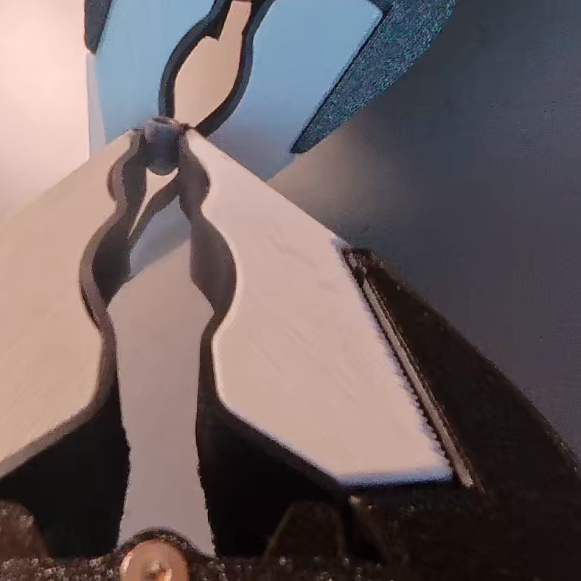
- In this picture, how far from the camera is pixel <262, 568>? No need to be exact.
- 2in
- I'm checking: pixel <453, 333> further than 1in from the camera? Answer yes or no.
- yes
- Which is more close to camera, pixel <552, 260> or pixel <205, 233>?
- pixel <205, 233>
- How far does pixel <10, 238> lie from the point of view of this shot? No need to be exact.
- 4in
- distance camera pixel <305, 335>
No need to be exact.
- 3in
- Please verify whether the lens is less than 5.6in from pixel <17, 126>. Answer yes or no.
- no
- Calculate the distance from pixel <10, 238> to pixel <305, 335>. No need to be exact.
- 2in
